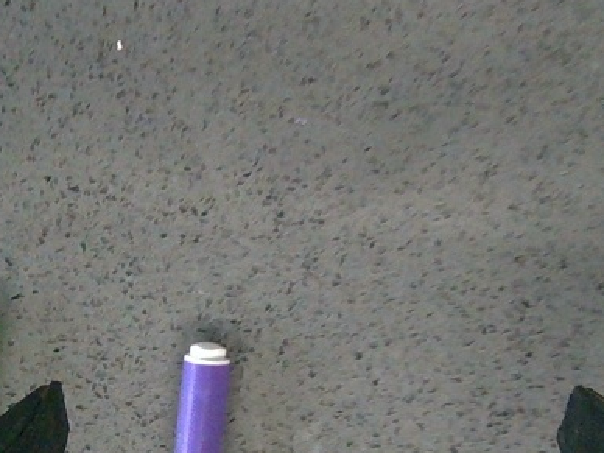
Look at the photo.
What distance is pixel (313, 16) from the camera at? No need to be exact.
~22 cm
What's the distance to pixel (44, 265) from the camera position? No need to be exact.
~21 cm
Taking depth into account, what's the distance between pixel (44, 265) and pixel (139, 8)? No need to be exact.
~10 cm
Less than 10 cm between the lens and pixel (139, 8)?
No
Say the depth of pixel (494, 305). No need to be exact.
~21 cm
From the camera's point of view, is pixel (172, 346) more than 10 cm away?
Yes
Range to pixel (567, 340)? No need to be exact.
~21 cm
